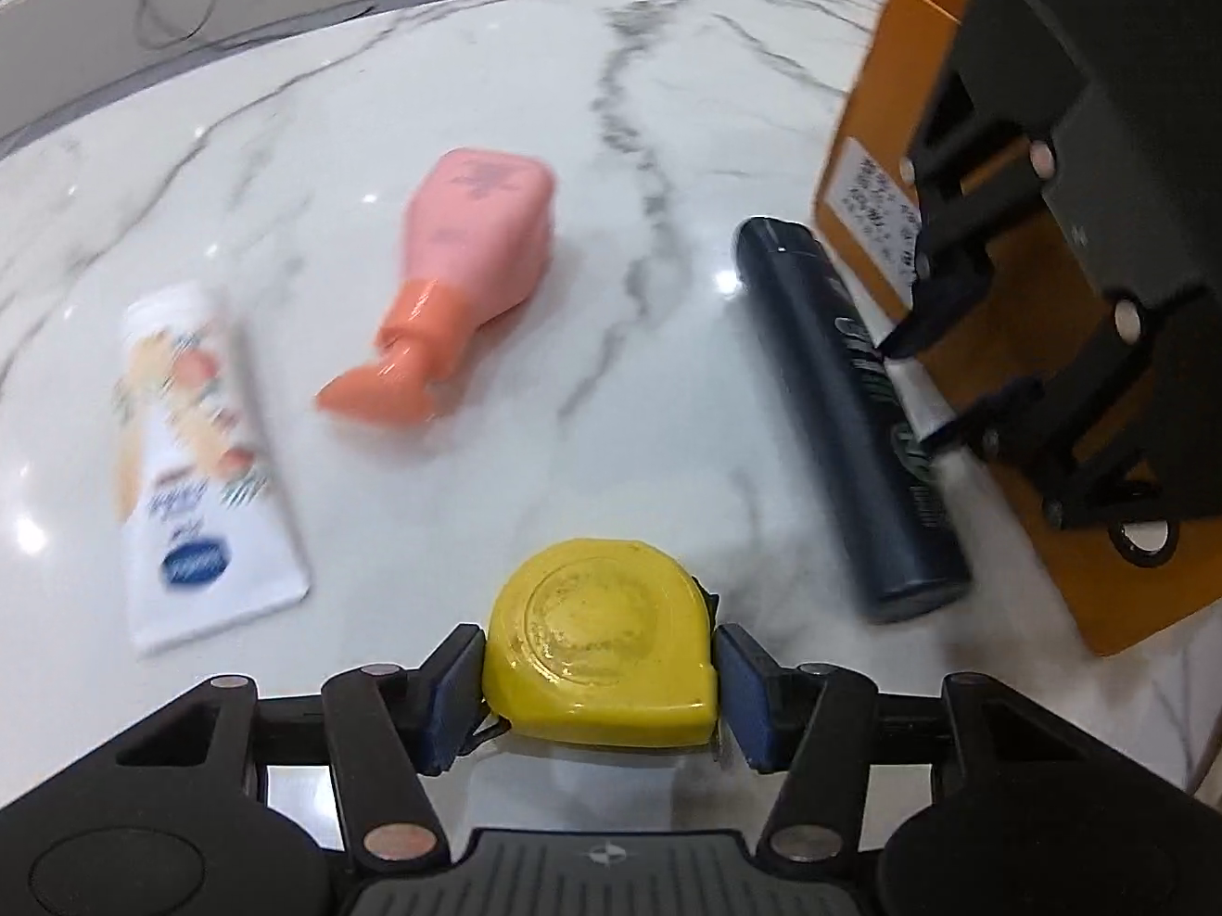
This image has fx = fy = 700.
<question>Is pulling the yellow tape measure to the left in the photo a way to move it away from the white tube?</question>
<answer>no</answer>
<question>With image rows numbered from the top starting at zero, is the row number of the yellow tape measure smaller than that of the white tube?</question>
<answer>no</answer>
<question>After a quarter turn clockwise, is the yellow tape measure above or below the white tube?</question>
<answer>below</answer>
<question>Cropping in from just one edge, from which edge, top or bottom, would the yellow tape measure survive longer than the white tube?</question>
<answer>top</answer>
